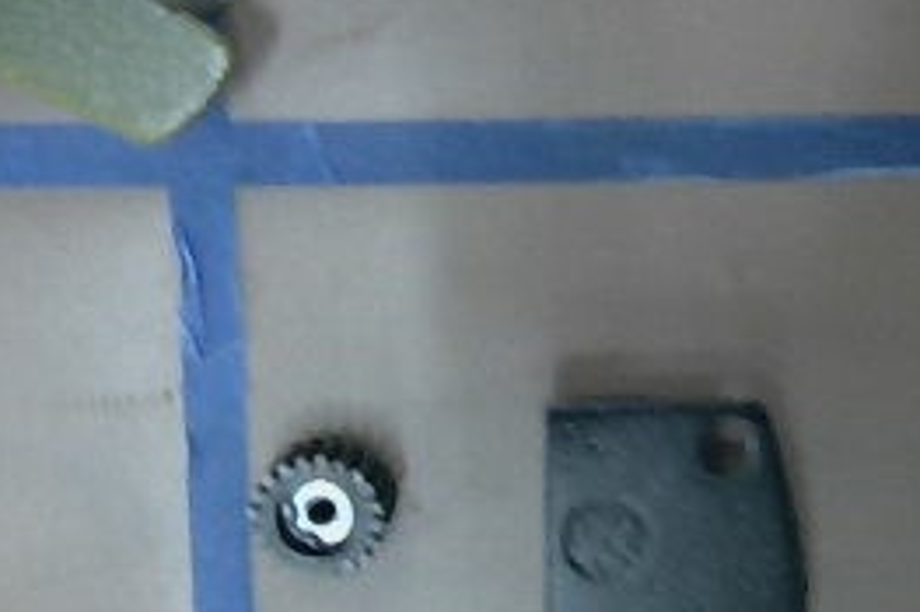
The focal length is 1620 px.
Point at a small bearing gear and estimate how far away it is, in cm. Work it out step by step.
Pixel: (323, 505)
Edge pixels: (279, 465), (377, 543)
Apparent size = sqrt((377 - 279)^2 + (543 - 465)^2) = 125 px
Physical size: about 2.0 cm
Distance from the camera = focal length * physical size / apparent size = 1620 * 2.0 / 125 = 25.9 cm
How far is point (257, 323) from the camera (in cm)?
25.5
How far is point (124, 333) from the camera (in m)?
0.256
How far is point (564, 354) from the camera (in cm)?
25.5
